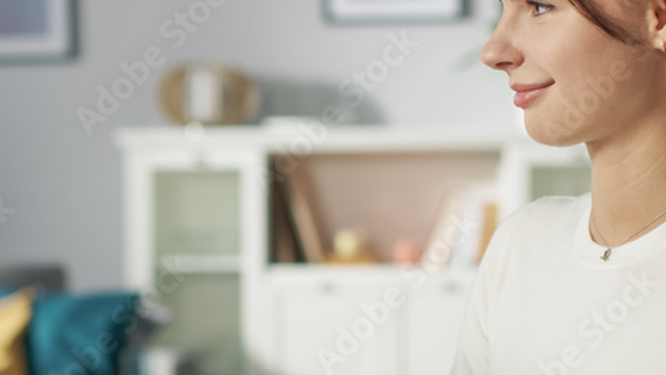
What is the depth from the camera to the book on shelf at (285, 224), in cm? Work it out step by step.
Opposite edges: (271, 171), (294, 263)
True size across the line of sight ≈ 31.5 cm
Apparent size = √((294 − 271)² + (263 − 171)²) = 95 px
Focal length ≈ 1260 px
Depth = focal length × true size ÷ apparent size = 1260 × 31.5 ÷ 95 = 417.8 cm
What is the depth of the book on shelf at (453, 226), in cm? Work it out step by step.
Opposite edges: (483, 183), (445, 268)
True size across the line of sight ≈ 30.5 cm
Apparent size = √((483 − 445)² + (268 − 183)²) = 93 px
Depth = focal length × true size ÷ apparent size = 1260 × 30.5 ÷ 93 = 413.2 cm
